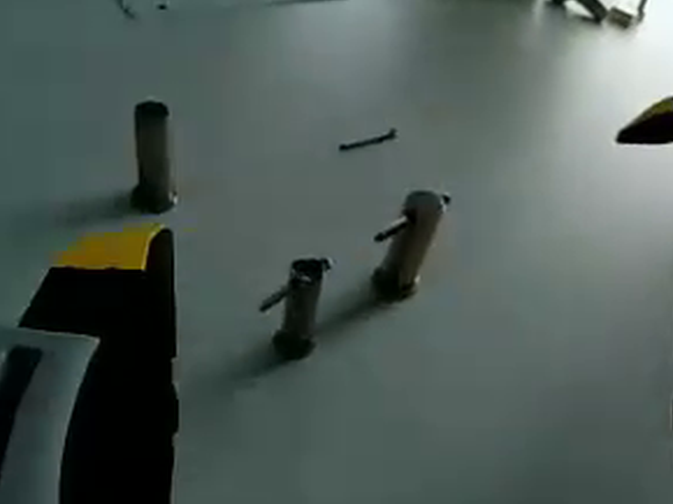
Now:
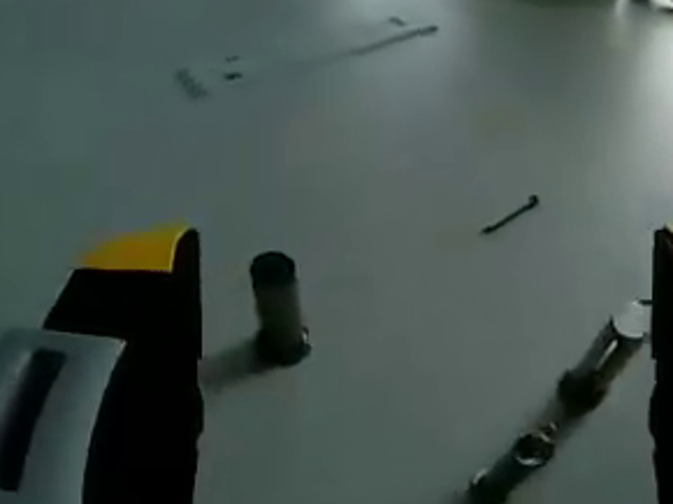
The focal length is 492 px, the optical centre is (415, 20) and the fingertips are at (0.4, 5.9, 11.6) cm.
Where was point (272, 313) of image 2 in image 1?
[147, 161]
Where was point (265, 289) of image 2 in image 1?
[143, 129]
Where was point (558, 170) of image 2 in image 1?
[428, 121]
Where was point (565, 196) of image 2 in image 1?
[424, 137]
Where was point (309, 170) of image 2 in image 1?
[209, 84]
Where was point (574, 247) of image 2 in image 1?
[414, 169]
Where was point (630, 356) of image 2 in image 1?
[428, 242]
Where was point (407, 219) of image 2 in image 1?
[280, 130]
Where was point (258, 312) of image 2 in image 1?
[137, 163]
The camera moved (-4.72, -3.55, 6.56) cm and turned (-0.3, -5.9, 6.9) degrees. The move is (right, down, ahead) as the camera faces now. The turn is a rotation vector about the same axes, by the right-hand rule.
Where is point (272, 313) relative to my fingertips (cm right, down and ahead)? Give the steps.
Match in image 1: (147, 161)
Lens distortion: too large to triangulate
Depth by eye ≈ 17.1 cm
Right of the camera ≈ -5.9 cm
Down from the camera ≈ 12.1 cm
From the fingertips = (right, down, depth) - fingertips = (-5.9, 12.1, 17.1) - (0.4, 5.9, 11.6) = (-6.3, 6.2, 5.5) cm
Between the fingers? no
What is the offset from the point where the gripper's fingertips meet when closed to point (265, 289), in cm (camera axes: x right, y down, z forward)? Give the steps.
Match in image 1: (143, 129)
Lens distortion: too large to triangulate
Depth by eye ≈ 16.5 cm
Right of the camera ≈ -5.9 cm
Down from the camera ≈ 10.5 cm
From the fingertips = (right, down, depth) - fingertips = (-5.9, 10.5, 16.5) - (0.4, 5.9, 11.6) = (-6.3, 4.6, 4.9) cm
Between the fingers? no
